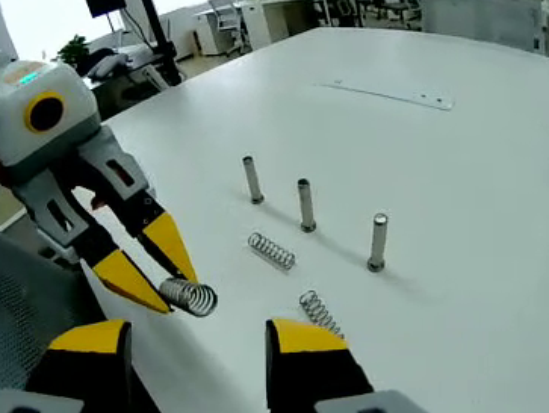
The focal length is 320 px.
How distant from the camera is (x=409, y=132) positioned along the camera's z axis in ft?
1.471

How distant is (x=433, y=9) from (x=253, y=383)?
1.208 meters

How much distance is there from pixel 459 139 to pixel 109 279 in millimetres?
462

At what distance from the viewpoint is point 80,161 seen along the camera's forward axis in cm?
18.6

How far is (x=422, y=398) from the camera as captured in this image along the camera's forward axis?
0.181m

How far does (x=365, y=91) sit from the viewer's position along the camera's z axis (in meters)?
0.589

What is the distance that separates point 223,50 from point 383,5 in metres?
2.469

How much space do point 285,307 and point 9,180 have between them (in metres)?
0.236

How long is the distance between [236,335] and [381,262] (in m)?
0.141

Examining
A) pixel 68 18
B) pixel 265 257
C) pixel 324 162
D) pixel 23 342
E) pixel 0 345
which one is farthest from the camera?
pixel 68 18

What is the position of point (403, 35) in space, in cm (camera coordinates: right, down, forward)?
(47.3, -55.3, 92.0)

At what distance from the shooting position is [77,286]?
308mm

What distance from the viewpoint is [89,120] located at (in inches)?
7.02

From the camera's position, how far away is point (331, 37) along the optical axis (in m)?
1.020

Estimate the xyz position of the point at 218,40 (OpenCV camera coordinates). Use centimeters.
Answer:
(-73.8, -244.1, 419.0)

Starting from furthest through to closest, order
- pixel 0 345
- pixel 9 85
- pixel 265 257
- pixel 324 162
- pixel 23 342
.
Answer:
pixel 324 162, pixel 265 257, pixel 23 342, pixel 0 345, pixel 9 85

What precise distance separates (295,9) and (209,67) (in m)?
1.442

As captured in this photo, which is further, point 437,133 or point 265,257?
point 437,133

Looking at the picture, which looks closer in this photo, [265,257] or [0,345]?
[0,345]

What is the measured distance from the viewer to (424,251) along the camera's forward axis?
0.283 metres

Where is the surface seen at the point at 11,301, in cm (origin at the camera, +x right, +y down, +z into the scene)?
(-22.9, 9.7, 20.7)

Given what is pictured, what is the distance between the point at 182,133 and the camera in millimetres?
584
